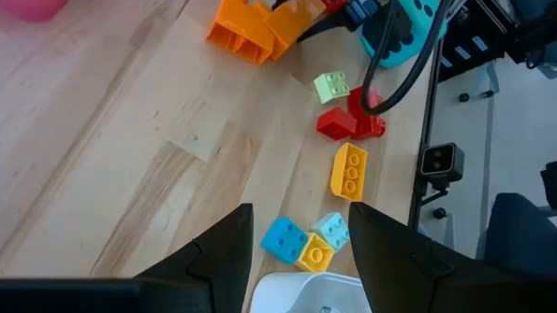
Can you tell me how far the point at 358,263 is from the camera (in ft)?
0.320

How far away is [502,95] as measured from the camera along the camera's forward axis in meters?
2.588

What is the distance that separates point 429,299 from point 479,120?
273.6 cm

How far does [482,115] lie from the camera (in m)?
2.352

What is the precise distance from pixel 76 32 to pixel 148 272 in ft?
0.875

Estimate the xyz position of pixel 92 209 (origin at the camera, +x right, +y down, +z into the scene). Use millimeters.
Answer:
(-142, 41, 227)

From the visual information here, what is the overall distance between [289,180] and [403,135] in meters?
0.212

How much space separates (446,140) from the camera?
2022mm

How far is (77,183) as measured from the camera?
0.742 feet

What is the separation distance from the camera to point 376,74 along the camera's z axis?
17.17 inches

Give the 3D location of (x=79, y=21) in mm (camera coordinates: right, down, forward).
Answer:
(-167, -114, 252)

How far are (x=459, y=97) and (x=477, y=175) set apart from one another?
0.579 metres

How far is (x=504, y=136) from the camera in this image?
2.456 meters

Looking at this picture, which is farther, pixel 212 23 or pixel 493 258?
pixel 493 258

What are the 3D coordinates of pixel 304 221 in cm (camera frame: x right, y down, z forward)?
(2.8, 7.0, 32.1)

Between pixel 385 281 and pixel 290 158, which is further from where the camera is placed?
pixel 290 158

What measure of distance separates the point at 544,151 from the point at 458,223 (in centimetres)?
163.5

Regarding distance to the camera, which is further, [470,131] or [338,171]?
[470,131]

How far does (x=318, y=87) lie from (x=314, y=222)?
161 mm

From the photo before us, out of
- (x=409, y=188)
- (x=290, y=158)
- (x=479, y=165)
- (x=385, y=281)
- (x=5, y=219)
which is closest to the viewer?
(x=385, y=281)

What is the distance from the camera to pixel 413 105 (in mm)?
464

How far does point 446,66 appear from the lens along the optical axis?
2.509 feet

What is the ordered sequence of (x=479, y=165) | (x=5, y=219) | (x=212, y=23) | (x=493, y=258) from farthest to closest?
(x=479, y=165), (x=493, y=258), (x=212, y=23), (x=5, y=219)
